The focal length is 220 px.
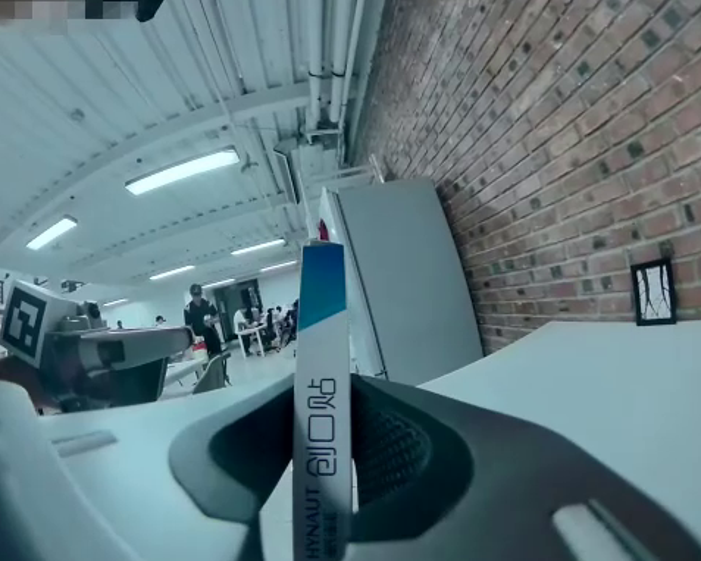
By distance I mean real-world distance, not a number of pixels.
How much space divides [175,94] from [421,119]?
1.882 metres

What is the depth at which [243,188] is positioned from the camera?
110.22 inches

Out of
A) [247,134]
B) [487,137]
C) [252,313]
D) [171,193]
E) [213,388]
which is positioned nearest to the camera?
[487,137]

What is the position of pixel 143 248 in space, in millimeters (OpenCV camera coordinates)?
(-3632, -518, 2948)

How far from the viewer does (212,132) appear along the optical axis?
5.489 ft

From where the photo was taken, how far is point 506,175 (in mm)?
676

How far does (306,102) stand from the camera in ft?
5.016

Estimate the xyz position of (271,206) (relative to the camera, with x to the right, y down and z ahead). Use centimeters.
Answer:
(-121.7, -114.7, 317.8)

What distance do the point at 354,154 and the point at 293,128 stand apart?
2.393 feet

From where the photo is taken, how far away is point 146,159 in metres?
1.556

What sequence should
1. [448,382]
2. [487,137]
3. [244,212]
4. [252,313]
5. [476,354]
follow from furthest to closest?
[252,313] → [244,212] → [476,354] → [487,137] → [448,382]

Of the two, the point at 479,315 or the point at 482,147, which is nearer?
the point at 482,147

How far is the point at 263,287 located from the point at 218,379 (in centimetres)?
328.4

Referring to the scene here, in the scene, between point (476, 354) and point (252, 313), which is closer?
point (476, 354)

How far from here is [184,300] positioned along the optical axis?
12.487 ft

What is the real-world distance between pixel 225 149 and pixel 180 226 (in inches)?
87.18

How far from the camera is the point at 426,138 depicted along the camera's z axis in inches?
40.24

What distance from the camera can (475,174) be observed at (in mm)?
815

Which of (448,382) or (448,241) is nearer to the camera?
(448,382)

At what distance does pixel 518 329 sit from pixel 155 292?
559.5 cm

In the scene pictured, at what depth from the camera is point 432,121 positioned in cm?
92.0

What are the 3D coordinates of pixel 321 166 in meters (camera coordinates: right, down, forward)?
(-0.323, -1.307, 2.345)

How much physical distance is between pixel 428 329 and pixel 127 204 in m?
3.682
